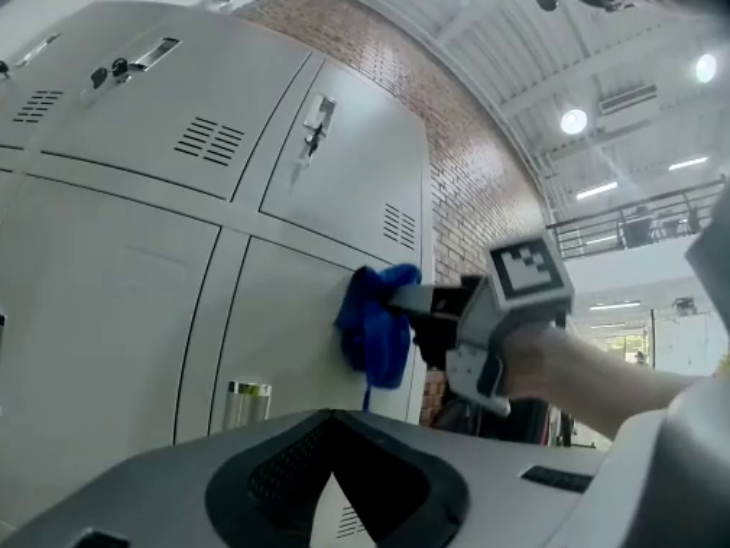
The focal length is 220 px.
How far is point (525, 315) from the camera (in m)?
0.142
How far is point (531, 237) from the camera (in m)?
0.147
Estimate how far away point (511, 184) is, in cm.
214.1
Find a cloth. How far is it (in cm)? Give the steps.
Location: (378, 327)
Opposite edges: (366, 380), (382, 268)
Apparent size = √((382 - 366)² + (380 - 268)²) = 113 px
Physical size ≈ 12.5 cm
Distance = focal length × physical size / apparent size = 220 × 12.5 / 113 = 24.3 cm
